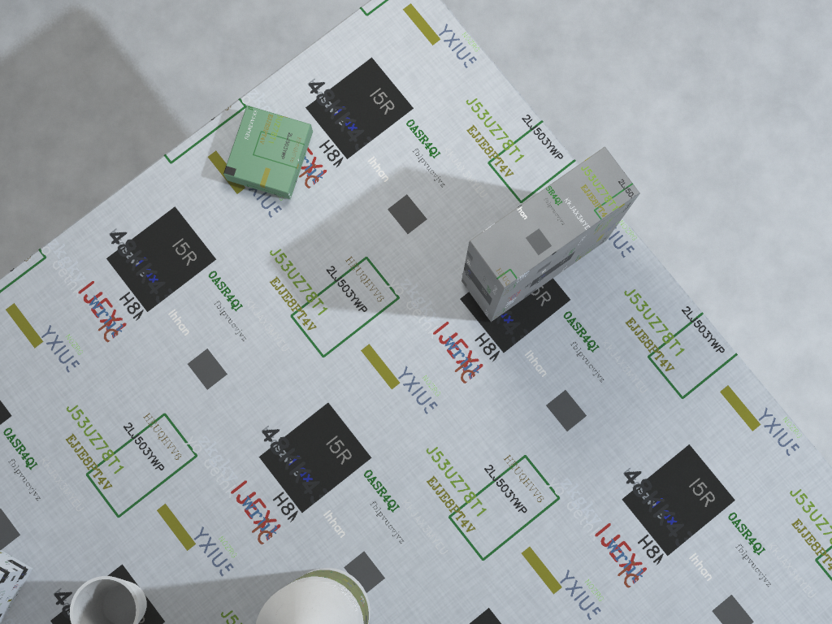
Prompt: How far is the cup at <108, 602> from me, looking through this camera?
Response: about 1.29 m

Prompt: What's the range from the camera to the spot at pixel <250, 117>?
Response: about 1.34 m

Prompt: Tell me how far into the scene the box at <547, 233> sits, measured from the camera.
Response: about 1.14 m

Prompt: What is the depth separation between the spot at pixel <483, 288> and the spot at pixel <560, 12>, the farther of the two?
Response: about 0.82 m

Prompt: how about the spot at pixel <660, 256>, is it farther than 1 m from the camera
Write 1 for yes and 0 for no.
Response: 1

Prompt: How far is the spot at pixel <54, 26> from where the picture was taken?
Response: about 2.05 m

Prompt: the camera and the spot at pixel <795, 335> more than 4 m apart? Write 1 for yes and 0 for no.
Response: 0

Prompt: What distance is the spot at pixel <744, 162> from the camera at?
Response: about 2.01 m

